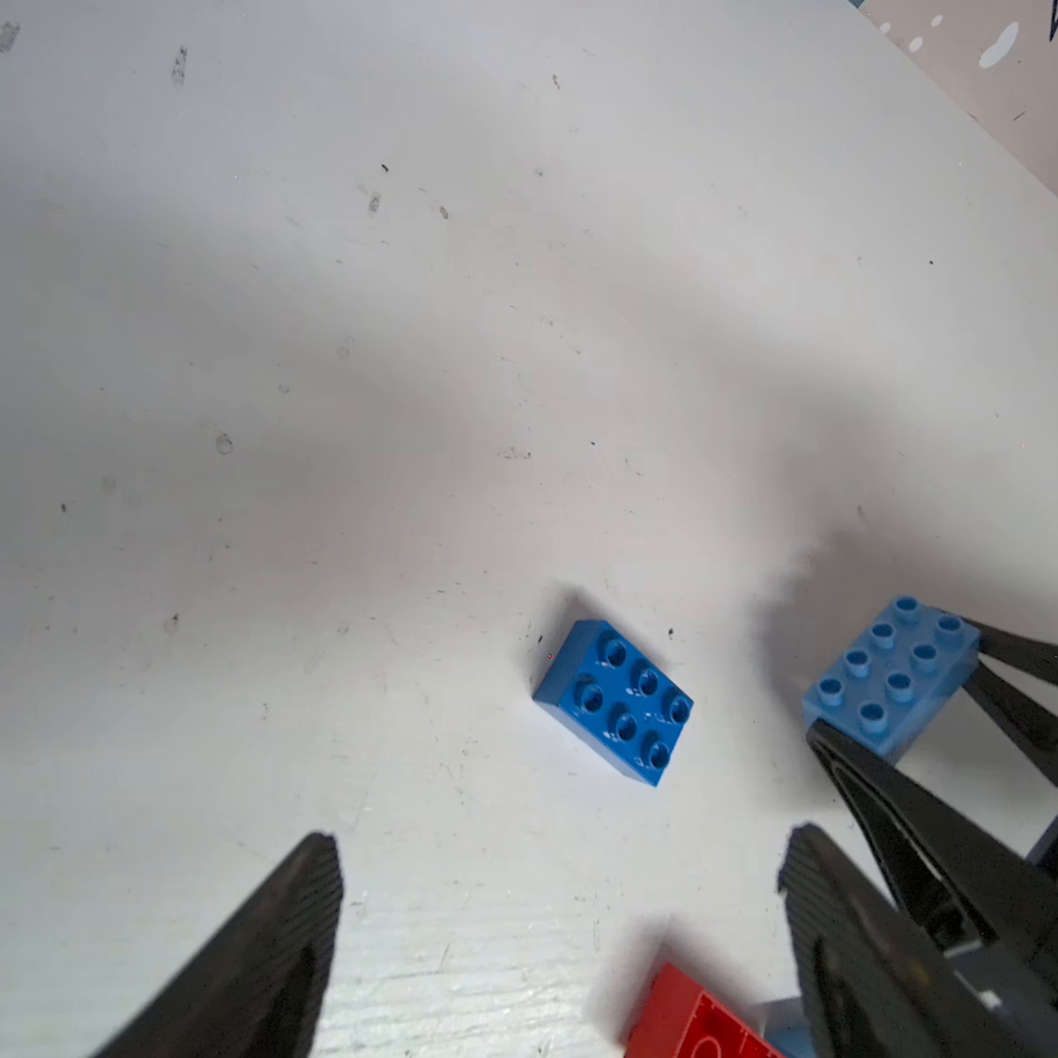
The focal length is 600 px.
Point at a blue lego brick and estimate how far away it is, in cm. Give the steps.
Pixel: (603, 692)
Edges: (559, 651), (675, 747)
Size in pixels = sqrt((675 - 559)^2 + (747 - 651)^2) = 151 px
Actual size ≈ 5.1 cm
Depth = focal length * actual size / size in pixels = 600 * 5.1 / 151 = 20.3 cm
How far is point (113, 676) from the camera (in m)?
0.150
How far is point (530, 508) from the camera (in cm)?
21.4
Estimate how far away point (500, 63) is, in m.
0.235
